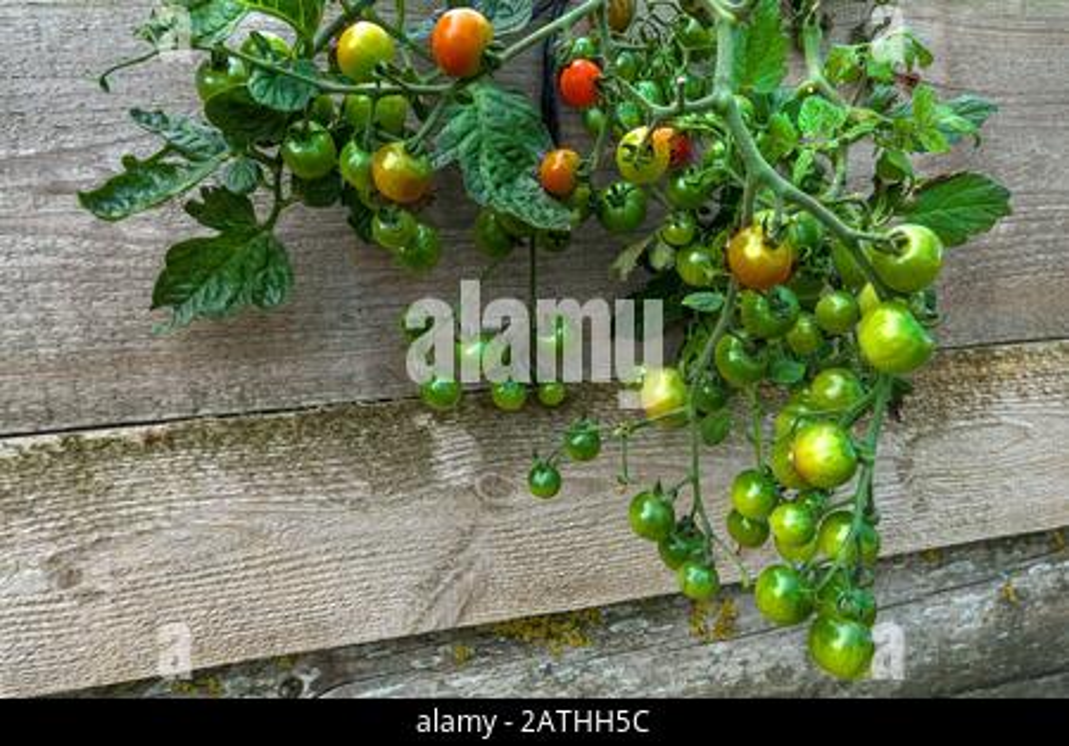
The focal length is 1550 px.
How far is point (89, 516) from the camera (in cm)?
68.2
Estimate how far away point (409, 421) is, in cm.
73.9
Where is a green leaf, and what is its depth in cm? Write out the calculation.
Location: (502, 155)
Edge pixels: (469, 86), (547, 229)
Size in the image = sqrt((547 - 469)^2 + (229 - 86)^2) = 163 px
Real size: about 6.4 cm
Distance = focal length * real size / size in the image = 1550 * 6.4 / 163 = 60.9 cm
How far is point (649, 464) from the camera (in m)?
0.781
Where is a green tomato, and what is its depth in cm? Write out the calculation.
Location: (894, 340)
Edge pixels: (863, 319), (927, 359)
Size in the image = sqrt((927 - 863)^2 + (359 - 319)^2) = 75 px
Real size: about 2.6 cm
Distance = focal length * real size / size in the image = 1550 * 2.6 / 75 = 53.7 cm
